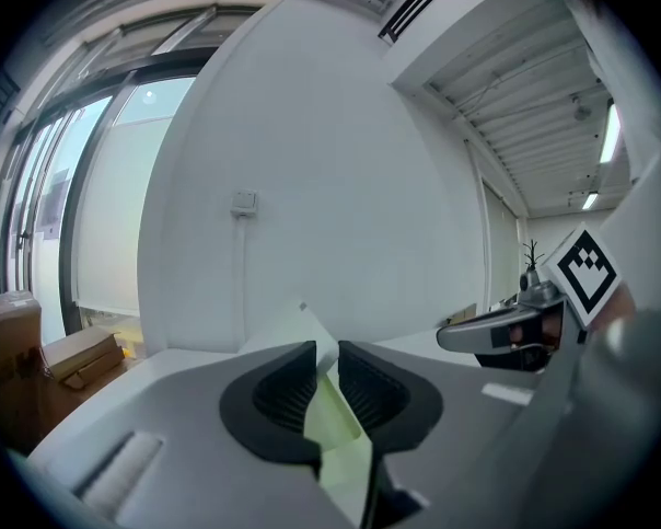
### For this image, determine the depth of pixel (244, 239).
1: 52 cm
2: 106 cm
1

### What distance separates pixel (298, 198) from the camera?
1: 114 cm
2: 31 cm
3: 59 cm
3

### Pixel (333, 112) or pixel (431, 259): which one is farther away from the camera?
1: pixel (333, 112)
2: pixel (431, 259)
2

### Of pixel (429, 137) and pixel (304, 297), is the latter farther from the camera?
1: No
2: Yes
1

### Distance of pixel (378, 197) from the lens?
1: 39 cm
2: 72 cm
2

